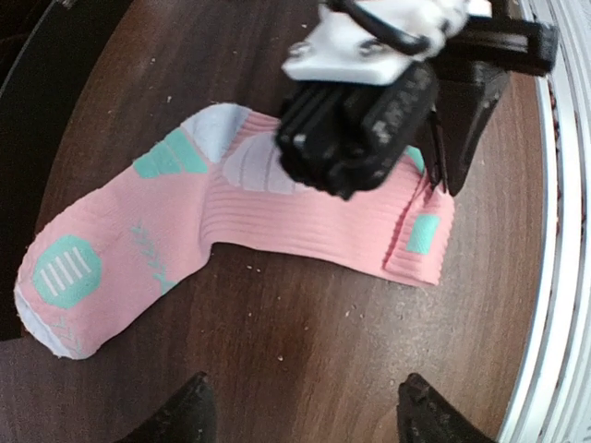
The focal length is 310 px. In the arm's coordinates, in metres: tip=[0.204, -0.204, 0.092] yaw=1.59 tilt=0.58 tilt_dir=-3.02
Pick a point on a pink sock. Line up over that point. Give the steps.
Pink sock: pixel (210, 185)
Where the gripper would land: (315, 341)
Error right in the picture ≈ -0.064 m
Error up in the picture ≈ 0.093 m
Picture right, in the arm's axes = (cos(yaw), sin(yaw)) = (cos(1.59), sin(1.59)) = (-0.019, 1.000)
Picture up, in the arm's axes = (-sin(yaw), cos(yaw)) = (-1.000, -0.019)
Move = error right × picture right + error up × picture up = -0.064 × (-0.019, 1.000) + 0.093 × (-1.000, -0.019) = (-0.092, -0.066) m
New position = tip + move = (0.204, -0.204) + (-0.092, -0.066) = (0.112, -0.270) m
Length of the move = √((-0.092)² + (-0.066)²) = 0.113 m
Lined up before moving (within 0.02 m)? 0.113 ≥ 0.02, so no
